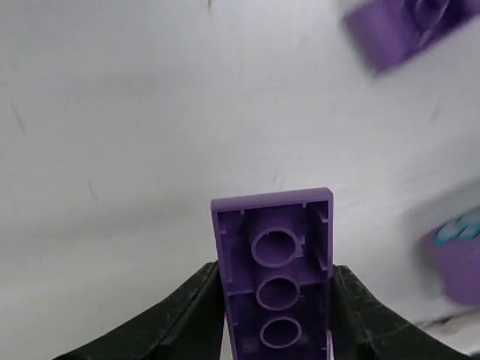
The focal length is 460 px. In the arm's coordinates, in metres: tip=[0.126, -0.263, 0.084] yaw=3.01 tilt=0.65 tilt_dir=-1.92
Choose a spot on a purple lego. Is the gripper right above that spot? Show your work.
Purple lego: pixel (273, 236)
Where the gripper would land: (276, 274)
Offset right in the image ≈ -0.001 m
Offset up in the image ≈ 0.016 m
Image right, in the arm's axes = (cos(yaw), sin(yaw)) = (cos(3.01), sin(3.01)) = (-0.991, 0.131)
Image up, in the arm's axes = (-sin(yaw), cos(yaw)) = (-0.131, -0.991)
Move = offset right · image right + offset up · image up = -0.001 · (-0.991, 0.131) + 0.016 · (-0.131, -0.991) = (-0.001, -0.016) m
Goal = tip + move = (0.126, -0.263) + (-0.001, -0.016) = (0.125, -0.279) m
Distance to move = √((-0.001)² + (-0.016)²) = 0.016 m
Lined up (within 0.02 m)? 0.016 < 0.02, so yes
